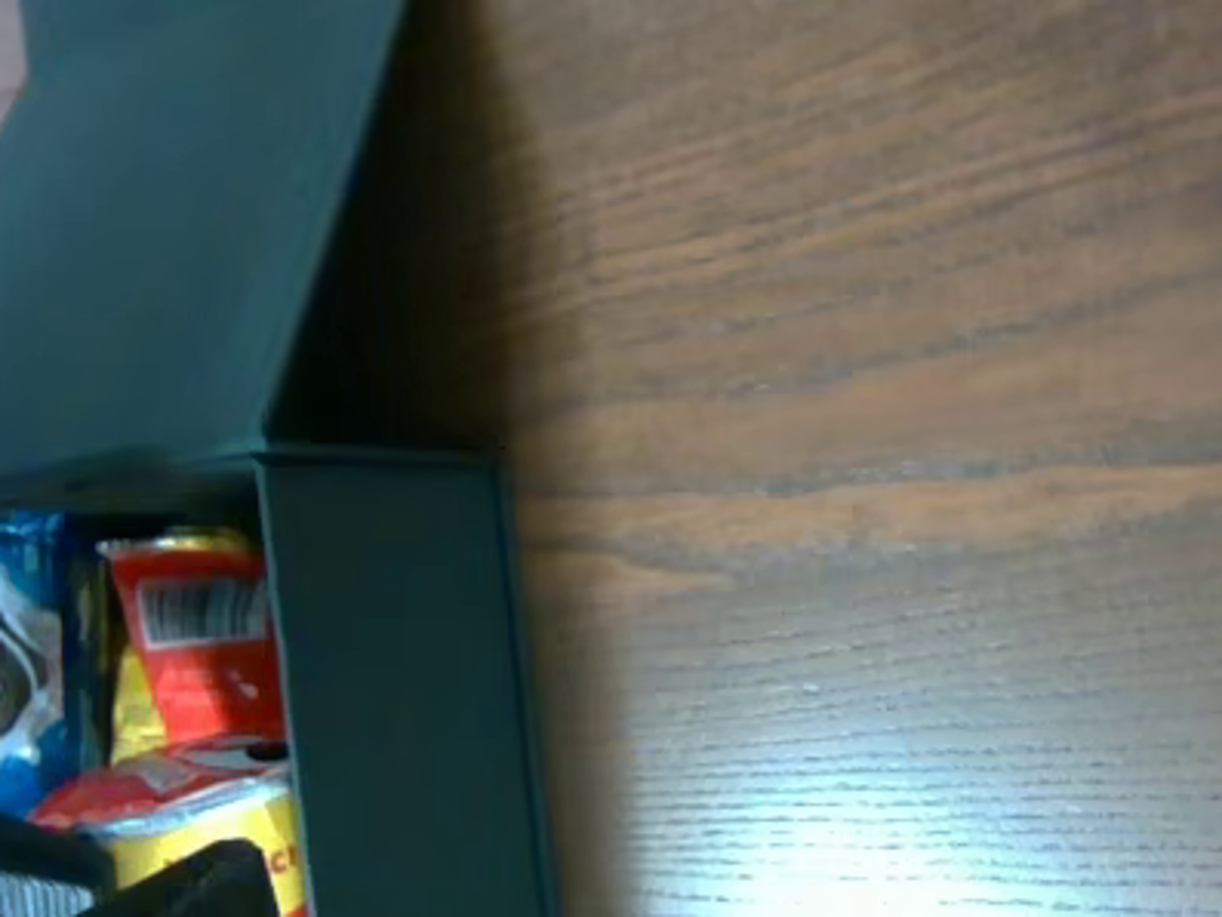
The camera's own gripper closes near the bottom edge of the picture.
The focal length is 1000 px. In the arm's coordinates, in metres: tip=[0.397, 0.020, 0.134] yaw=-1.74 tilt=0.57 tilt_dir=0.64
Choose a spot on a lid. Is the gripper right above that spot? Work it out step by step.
Lid: pixel (87, 358)
Spot straight below the gripper: (1017, 675)
Offset right in the image: about -0.229 m
Offset up in the image: about 0.076 m
Image right, in the arm's axes = (cos(yaw), sin(yaw)) = (cos(-1.74), sin(-1.74)) = (-0.168, -0.986)
Image up, in the arm's axes = (-sin(yaw), cos(yaw)) = (0.986, -0.168)
Move = offset right * image right + offset up * image up = -0.229 * (-0.168, -0.986) + 0.076 * (0.986, -0.168) = (0.113, 0.213) m
Goal = tip + move = (0.397, 0.020) + (0.113, 0.213) = (0.510, 0.233) m
Length of the move = sqrt(0.113^2 + 0.213^2) = 0.241 m
Lined up (within 0.02 m)? 0.241 >= 0.02, so no
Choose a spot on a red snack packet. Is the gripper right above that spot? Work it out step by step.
Red snack packet: pixel (189, 573)
Spot straight below the gripper: (1017, 675)
Offset right in the image: about -0.220 m
Offset up in the image: about 0.018 m
Image right, in the arm's axes = (cos(yaw), sin(yaw)) = (cos(-1.74), sin(-1.74)) = (-0.168, -0.986)
Image up, in the arm's axes = (-sin(yaw), cos(yaw)) = (0.986, -0.168)
Move = offset right * image right + offset up * image up = -0.220 * (-0.168, -0.986) + 0.018 * (0.986, -0.168) = (0.055, 0.214) m
Goal = tip + move = (0.397, 0.020) + (0.055, 0.214) = (0.452, 0.234) m
Length of the move = sqrt(0.055^2 + 0.214^2) = 0.221 m
Lined up (within 0.02 m)? 0.221 >= 0.02, so no
